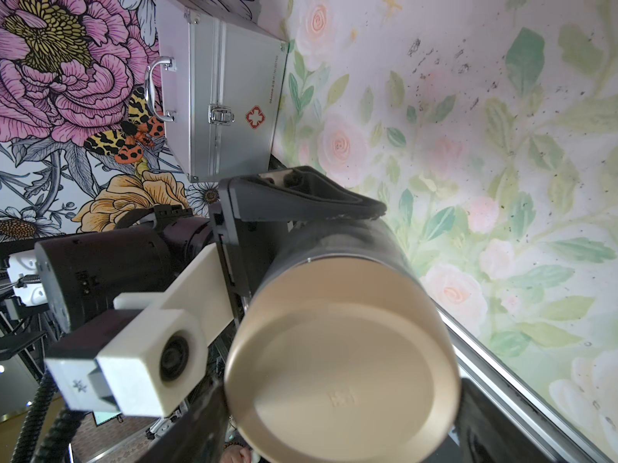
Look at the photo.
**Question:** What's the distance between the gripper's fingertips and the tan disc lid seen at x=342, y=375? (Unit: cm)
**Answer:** Close to 1.5cm.

